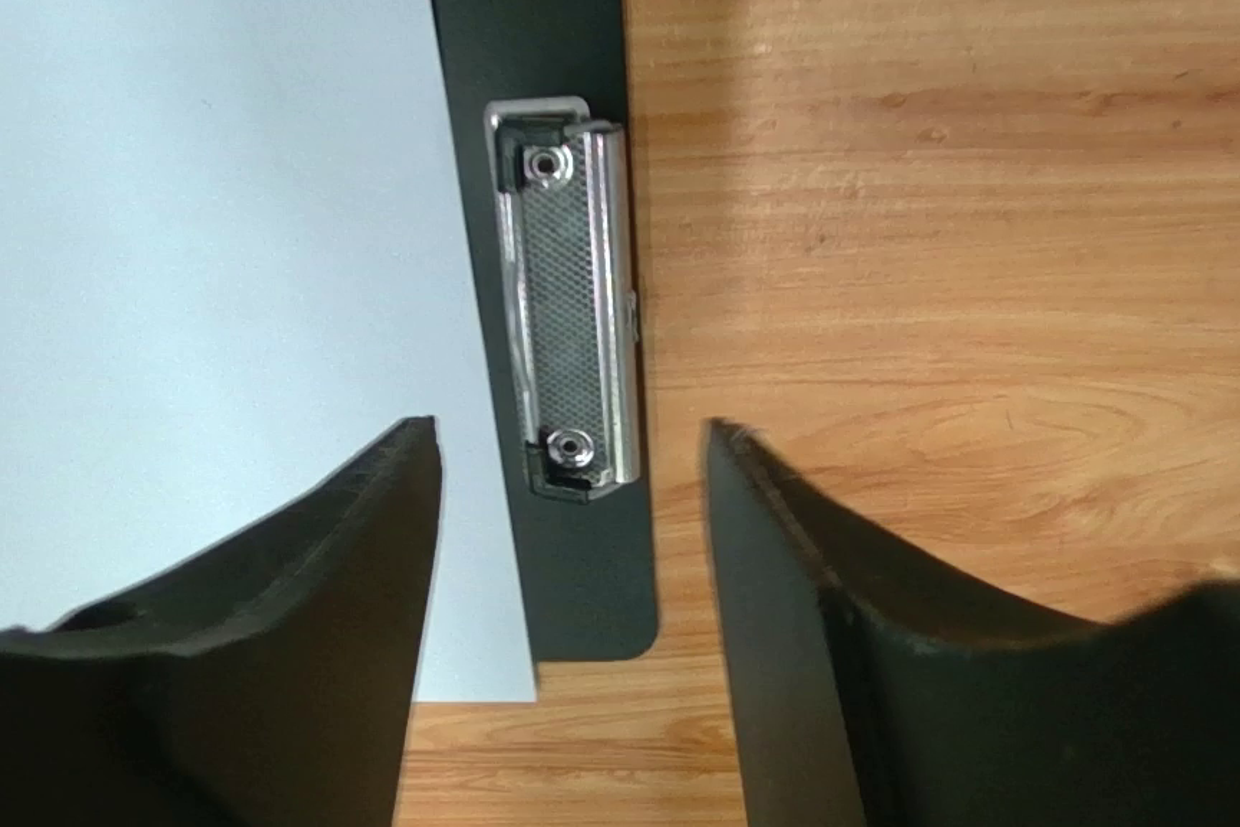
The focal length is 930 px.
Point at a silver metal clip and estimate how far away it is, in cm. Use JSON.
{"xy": [557, 150], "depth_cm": 19.9}
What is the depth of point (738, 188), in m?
0.20
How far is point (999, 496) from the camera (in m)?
0.23
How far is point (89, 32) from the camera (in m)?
0.20
